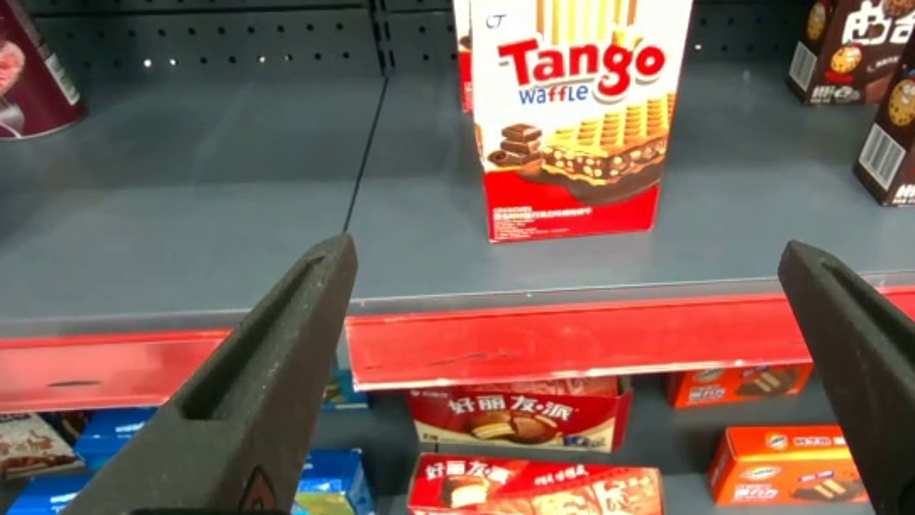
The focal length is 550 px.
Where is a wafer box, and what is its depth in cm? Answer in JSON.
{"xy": [578, 27], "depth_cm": 24.2}
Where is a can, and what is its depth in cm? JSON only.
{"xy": [36, 94], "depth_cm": 38.7}
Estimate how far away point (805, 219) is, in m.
0.326
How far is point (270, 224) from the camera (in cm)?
32.9
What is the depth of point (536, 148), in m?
0.279
